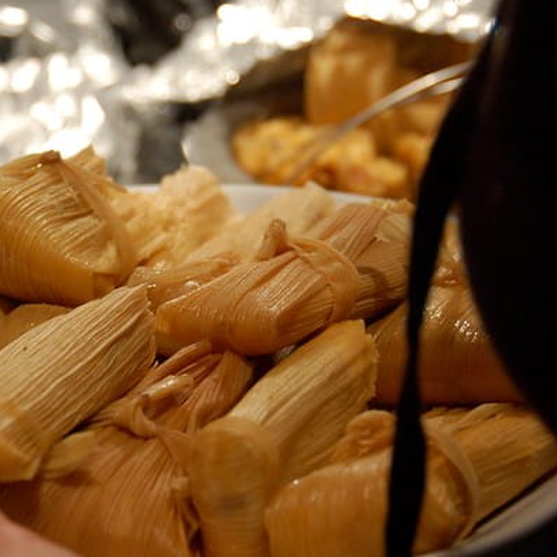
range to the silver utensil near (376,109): 116.4 centimeters
